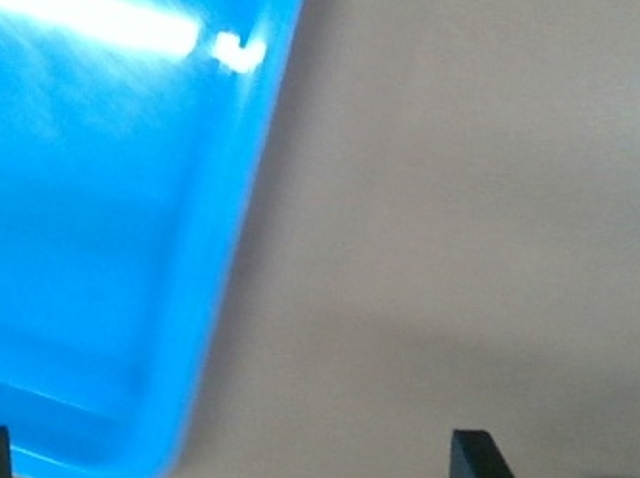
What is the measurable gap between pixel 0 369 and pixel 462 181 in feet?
0.745

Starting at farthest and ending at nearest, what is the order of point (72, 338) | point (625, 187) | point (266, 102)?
point (72, 338)
point (625, 187)
point (266, 102)

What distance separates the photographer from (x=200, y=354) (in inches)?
12.39

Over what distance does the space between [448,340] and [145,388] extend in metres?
0.135

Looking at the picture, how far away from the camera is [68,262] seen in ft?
1.088

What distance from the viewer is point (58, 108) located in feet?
1.045

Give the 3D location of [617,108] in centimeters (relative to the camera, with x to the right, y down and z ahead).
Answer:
(12.1, -5.4, 30.8)

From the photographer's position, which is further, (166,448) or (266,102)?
(166,448)

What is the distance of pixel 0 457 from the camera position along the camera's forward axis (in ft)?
0.479

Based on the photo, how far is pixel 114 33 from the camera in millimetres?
311

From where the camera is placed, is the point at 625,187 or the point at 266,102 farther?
the point at 625,187

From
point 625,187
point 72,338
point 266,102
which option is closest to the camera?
point 266,102

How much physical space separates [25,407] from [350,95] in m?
0.203

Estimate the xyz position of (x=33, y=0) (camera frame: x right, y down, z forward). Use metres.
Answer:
(-0.124, -0.103, 0.310)

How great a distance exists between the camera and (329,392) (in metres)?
0.337

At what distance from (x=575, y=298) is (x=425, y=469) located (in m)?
0.100

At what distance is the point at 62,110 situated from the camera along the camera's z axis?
1.045 ft

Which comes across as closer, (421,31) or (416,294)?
(421,31)

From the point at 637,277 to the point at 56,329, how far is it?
25.5 cm

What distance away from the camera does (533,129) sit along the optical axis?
31.1 centimetres

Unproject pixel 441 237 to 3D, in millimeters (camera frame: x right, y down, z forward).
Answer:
(51, -1, 321)

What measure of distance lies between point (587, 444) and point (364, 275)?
12.2 centimetres

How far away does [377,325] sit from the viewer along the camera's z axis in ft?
1.084
